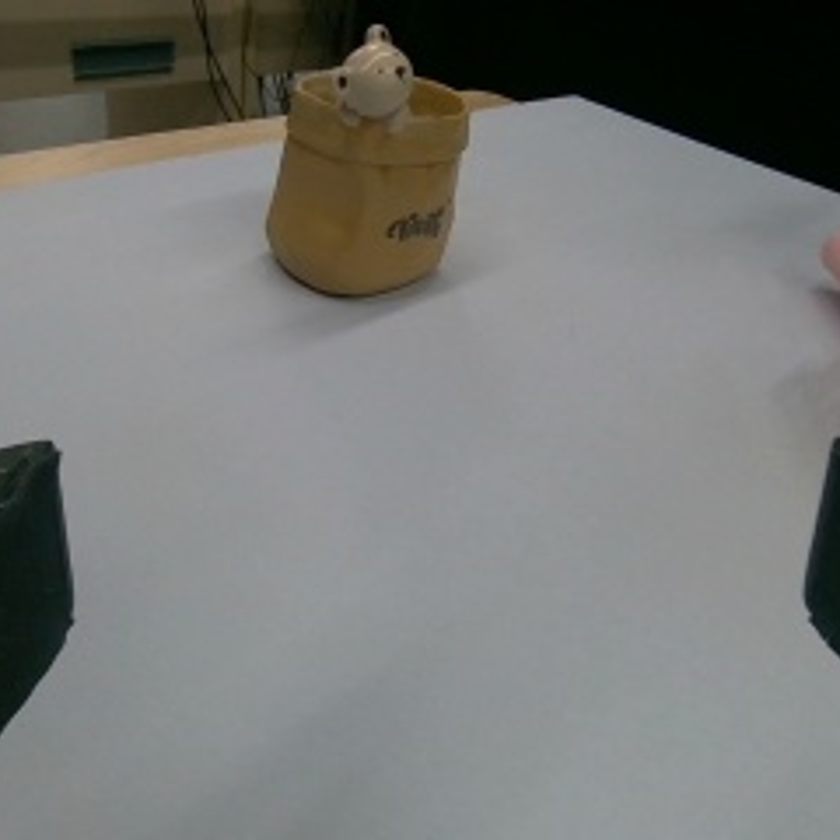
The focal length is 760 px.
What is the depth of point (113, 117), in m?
2.053
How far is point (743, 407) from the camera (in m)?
0.306
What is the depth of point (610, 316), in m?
0.356
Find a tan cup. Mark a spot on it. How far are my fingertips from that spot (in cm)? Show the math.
Where the fingertips would meet: pixel (422, 470), depth ≈ 11.4 cm
Tan cup: pixel (358, 218), depth ≈ 31.1 cm
Ahead = object depth − fingertip depth = 31.1 − 11.4 = 19.7 cm
Right of the fingertips ≈ -0.9 cm
Down from the fingertips ≈ -9.0 cm
Distance = √(ahead² + right² + down²) = √(19.7² + (-0.9)² + (-9.0)²) = 21.7 cm
